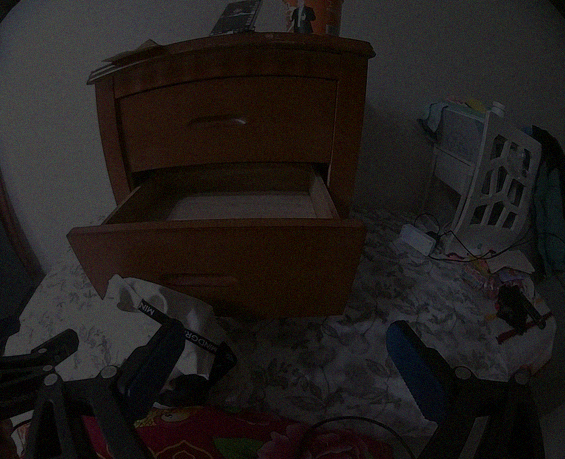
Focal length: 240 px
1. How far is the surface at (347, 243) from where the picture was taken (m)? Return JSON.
{"answer_m": 0.248}
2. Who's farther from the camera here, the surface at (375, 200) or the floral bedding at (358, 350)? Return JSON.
{"answer": "surface at (375, 200)"}
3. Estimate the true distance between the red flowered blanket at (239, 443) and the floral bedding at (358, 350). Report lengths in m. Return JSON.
{"answer_m": 0.300}
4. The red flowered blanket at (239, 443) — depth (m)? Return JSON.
{"answer_m": 0.143}
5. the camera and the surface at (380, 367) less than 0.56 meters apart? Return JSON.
{"answer": true}
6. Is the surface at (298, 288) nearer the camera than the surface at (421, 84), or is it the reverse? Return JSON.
{"answer": "surface at (298, 288)"}
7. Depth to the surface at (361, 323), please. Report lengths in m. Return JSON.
{"answer_m": 0.434}
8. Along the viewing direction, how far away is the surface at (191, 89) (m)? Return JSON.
{"answer_m": 0.320}
